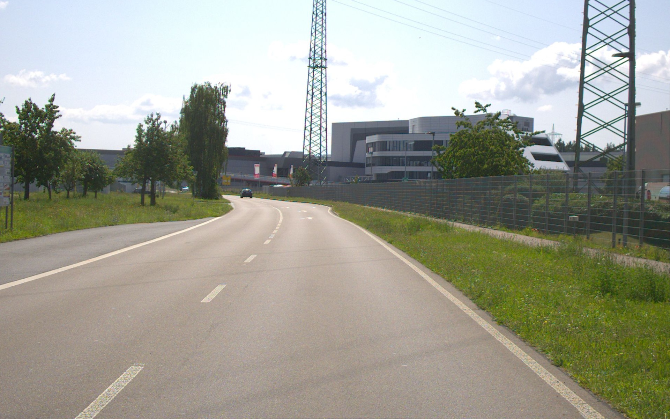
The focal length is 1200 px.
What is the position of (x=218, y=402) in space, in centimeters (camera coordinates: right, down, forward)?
(-81, 139, 848)

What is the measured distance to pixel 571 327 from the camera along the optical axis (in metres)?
12.3

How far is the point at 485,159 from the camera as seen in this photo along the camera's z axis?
61.0 meters

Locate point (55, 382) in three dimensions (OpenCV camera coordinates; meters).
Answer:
(-2.16, 1.37, 9.30)

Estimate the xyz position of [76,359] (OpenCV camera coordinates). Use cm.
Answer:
(-228, 136, 1063)

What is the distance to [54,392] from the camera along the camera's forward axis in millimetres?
8869

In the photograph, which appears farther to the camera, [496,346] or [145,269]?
[145,269]

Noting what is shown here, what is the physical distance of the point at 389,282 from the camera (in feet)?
64.7

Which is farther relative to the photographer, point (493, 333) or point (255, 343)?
point (493, 333)

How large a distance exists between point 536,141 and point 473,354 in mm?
55835

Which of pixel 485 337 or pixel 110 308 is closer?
pixel 485 337

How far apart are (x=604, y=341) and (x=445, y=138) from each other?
197ft

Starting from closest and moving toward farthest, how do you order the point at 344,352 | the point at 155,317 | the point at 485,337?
the point at 344,352
the point at 485,337
the point at 155,317

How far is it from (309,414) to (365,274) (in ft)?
42.2

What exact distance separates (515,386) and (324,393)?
61.8 inches

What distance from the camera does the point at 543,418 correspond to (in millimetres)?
8098

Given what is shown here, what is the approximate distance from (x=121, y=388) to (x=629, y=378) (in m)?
4.00

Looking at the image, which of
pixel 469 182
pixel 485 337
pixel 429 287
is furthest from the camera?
pixel 469 182

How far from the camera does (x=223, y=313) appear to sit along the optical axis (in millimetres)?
14605

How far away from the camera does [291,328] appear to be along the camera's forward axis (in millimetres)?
13050

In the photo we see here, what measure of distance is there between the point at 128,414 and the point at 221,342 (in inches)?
152

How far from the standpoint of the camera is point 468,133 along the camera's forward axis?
61.5 meters

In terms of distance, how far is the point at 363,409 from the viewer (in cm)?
829
